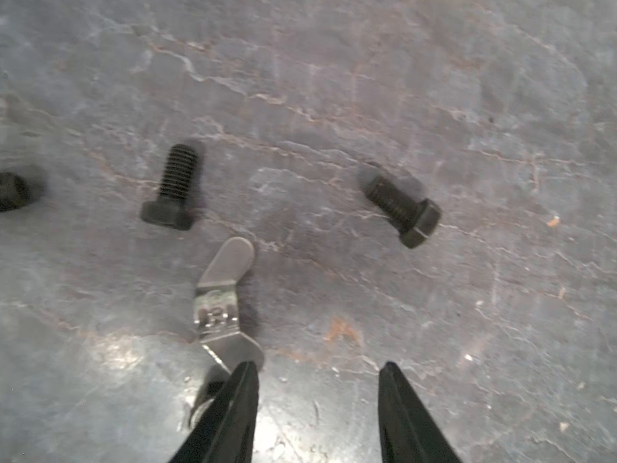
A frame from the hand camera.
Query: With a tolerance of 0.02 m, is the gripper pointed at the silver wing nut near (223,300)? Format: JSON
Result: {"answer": false}
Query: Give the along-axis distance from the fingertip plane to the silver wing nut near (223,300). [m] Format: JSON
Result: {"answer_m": 0.03}
